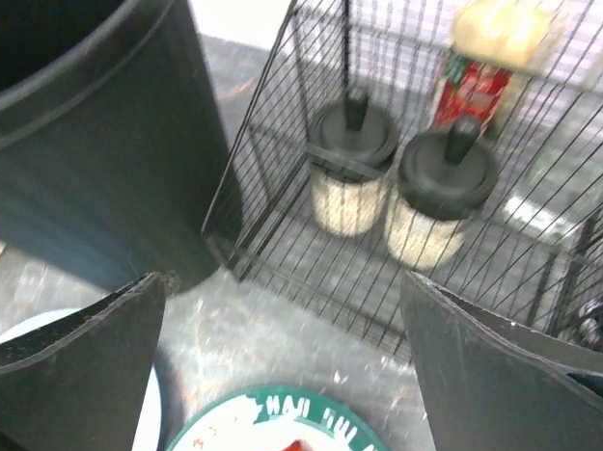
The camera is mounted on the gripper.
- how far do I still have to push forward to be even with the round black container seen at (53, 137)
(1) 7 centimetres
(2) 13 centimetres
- 1
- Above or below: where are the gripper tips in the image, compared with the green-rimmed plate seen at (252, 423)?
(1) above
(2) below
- 1
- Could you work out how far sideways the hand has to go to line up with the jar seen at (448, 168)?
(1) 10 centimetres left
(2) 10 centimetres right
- 2
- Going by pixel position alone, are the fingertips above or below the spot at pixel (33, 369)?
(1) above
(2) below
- 1
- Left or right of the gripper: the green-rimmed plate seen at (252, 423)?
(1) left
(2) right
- 1
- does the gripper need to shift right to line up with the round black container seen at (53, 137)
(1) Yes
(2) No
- 2
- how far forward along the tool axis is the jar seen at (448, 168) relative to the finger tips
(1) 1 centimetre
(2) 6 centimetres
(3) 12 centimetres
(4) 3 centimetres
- 3
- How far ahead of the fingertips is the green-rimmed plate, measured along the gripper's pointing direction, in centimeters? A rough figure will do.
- 1 centimetre
